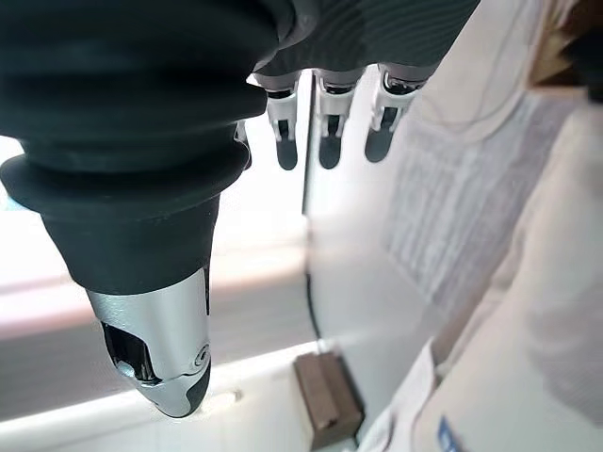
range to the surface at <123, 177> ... 0.05 metres
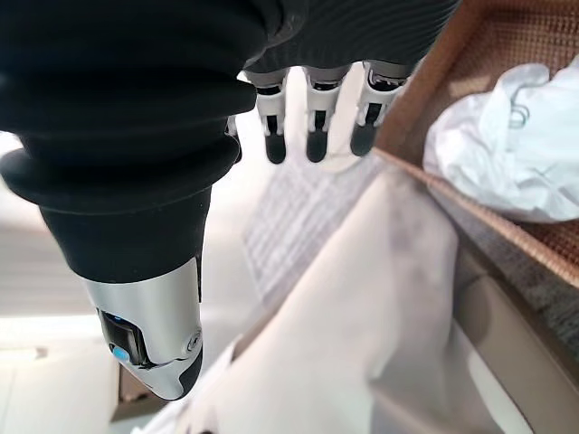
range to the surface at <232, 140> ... 0.07 metres
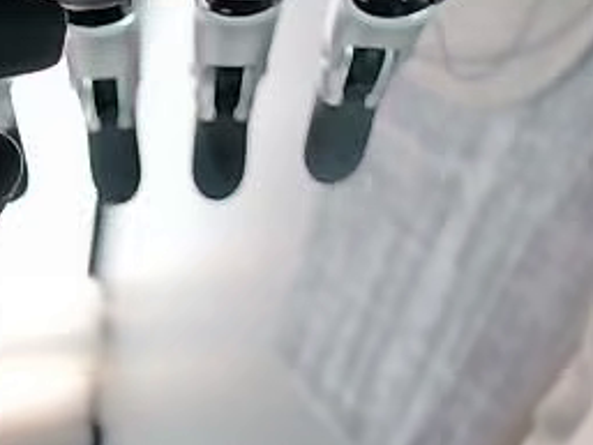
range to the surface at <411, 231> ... 1.08 metres
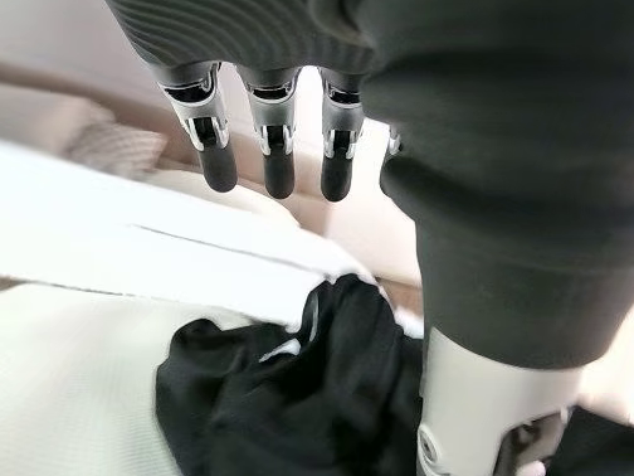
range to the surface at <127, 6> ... 0.07 metres
